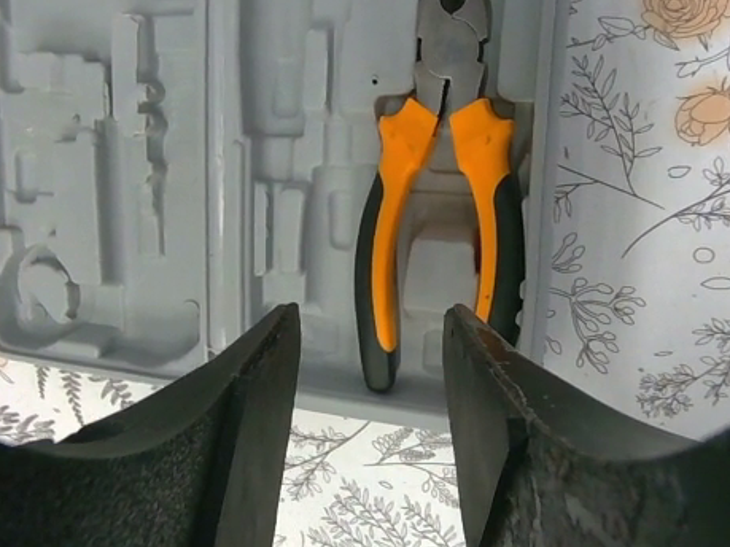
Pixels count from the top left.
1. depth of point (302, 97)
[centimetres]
22.8 cm
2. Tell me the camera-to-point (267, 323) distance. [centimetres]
12.9 cm
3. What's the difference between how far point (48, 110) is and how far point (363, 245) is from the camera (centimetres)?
4.2 cm
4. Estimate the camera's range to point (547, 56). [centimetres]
19.2 cm
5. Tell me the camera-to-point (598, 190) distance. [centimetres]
22.0 cm
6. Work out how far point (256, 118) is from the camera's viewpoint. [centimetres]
23.6 cm
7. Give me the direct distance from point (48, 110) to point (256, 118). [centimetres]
10.4 cm
